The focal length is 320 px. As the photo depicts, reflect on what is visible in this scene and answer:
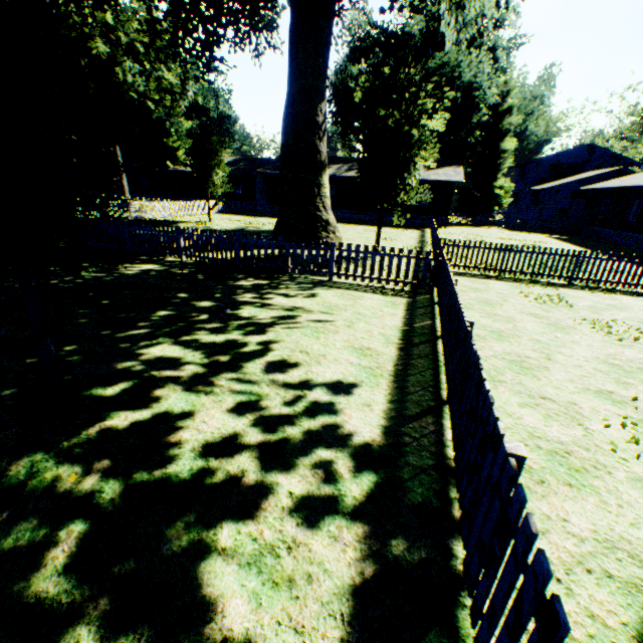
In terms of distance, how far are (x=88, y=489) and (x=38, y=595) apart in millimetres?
900

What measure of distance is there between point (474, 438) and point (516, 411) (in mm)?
2225

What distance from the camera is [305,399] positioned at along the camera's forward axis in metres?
4.66

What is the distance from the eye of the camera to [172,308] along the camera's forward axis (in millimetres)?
7723

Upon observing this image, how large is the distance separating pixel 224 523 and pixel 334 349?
12.3ft

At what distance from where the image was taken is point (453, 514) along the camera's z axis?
10.1 feet

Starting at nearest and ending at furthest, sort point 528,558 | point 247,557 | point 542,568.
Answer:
1. point 542,568
2. point 528,558
3. point 247,557

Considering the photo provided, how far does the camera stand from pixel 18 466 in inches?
131

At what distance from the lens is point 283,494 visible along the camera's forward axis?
125 inches

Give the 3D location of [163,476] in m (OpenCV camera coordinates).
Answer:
(-1.62, 1.59, 3.30)

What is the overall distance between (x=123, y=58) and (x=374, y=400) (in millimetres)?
43136

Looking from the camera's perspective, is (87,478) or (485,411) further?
(87,478)

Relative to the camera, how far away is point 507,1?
40.2 feet

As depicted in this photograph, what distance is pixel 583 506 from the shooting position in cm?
324

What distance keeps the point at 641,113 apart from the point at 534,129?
1895 cm

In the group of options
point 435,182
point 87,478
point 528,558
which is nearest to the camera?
point 528,558

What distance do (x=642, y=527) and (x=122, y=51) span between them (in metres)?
49.2

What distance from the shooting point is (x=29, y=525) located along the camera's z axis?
276cm

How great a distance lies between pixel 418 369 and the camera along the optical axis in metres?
5.65

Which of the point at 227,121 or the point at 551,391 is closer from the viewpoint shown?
the point at 551,391

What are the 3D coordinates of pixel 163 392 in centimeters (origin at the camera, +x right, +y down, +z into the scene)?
(-228, 102, 463)

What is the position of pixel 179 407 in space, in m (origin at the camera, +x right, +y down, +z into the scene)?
(-1.92, 1.16, 4.34)

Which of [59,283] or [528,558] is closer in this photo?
[528,558]
